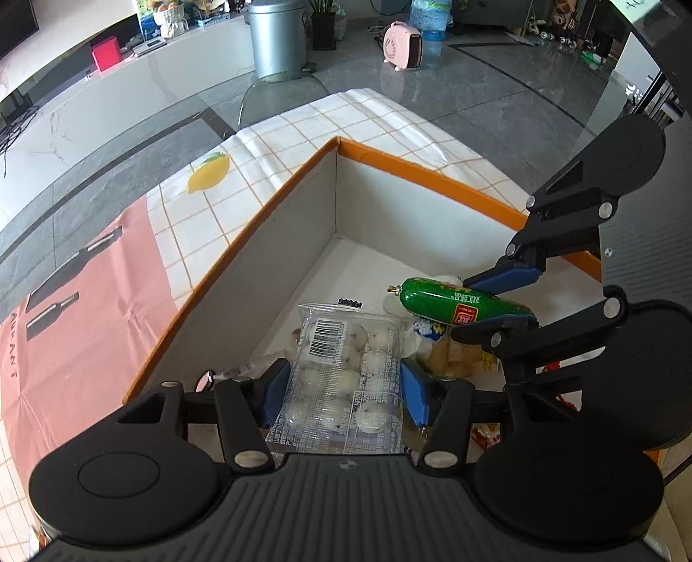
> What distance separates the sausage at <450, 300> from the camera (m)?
Somewhere near 0.164 m.
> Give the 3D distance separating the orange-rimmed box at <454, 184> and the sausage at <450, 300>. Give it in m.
About 0.076 m, straight-line.
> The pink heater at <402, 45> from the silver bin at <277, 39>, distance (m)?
It comes to 0.578 m.
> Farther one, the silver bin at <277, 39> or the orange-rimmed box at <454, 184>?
The silver bin is the more distant one.
